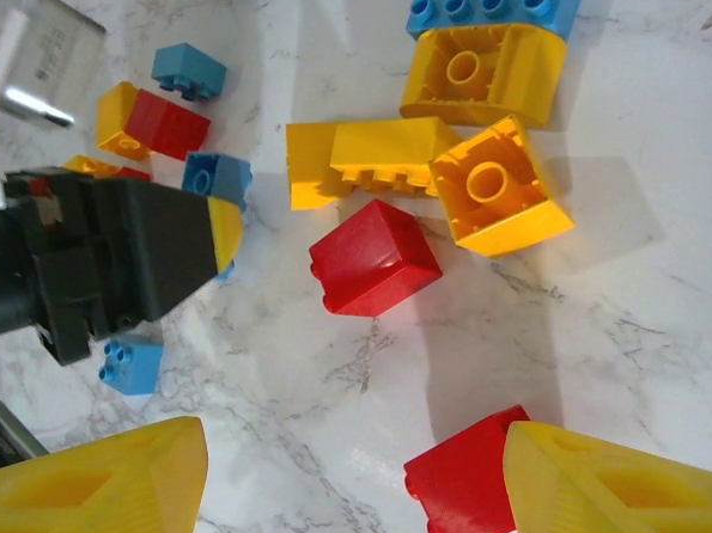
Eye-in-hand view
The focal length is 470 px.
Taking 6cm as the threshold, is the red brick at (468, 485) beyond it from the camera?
Yep.
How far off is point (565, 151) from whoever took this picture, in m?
0.18m.
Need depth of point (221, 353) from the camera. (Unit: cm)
27cm.
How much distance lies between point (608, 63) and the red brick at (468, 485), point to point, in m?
0.16m.
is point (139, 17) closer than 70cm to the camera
Yep.
